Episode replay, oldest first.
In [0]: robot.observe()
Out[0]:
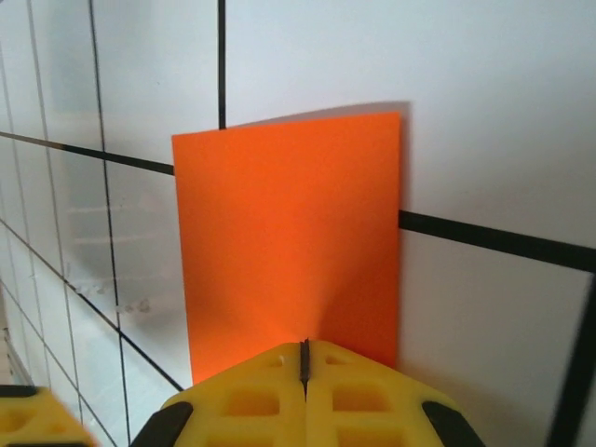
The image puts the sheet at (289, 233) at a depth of 10.3 cm.
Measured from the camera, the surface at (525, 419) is 6.9 cm away.
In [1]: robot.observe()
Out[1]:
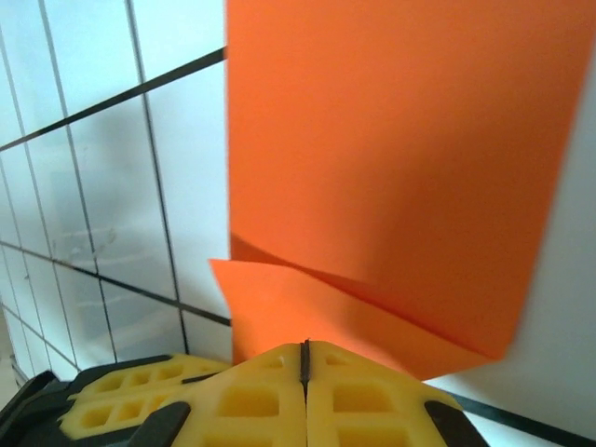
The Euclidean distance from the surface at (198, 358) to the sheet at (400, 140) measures 12.6 cm.
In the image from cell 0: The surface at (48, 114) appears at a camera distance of 23.5 cm.
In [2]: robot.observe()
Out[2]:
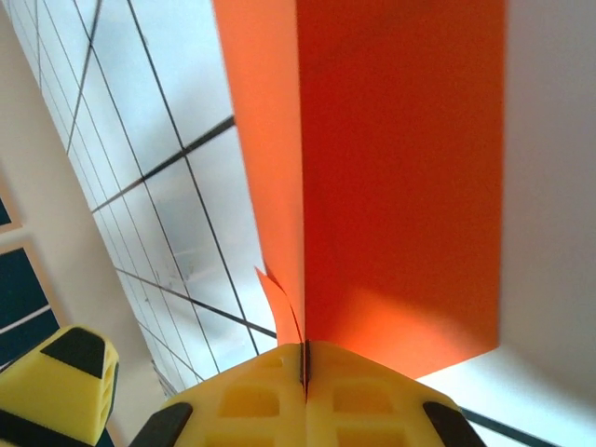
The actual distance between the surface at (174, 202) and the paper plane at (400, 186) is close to 18.1 cm.
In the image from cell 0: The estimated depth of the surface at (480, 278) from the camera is 7.0 cm.
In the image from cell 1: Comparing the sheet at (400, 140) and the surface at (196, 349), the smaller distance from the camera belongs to the sheet at (400, 140).
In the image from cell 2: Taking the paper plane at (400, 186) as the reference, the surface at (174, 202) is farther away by 14.9 cm.
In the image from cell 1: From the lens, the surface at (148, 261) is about 18.9 cm away.
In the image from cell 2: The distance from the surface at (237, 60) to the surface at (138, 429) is 76.5 cm.
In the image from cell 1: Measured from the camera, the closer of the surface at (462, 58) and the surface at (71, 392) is the surface at (462, 58).
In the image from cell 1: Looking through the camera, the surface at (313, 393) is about 6.6 cm away.
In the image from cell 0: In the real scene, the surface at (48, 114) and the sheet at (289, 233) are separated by 22.0 cm, point to point.
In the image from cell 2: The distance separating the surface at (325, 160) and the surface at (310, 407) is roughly 6.0 cm.
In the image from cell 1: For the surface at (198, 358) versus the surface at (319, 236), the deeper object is the surface at (198, 358).
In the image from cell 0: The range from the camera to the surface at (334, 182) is 8.9 cm.
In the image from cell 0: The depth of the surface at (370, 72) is 7.9 cm.
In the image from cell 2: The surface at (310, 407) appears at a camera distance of 6.2 cm.
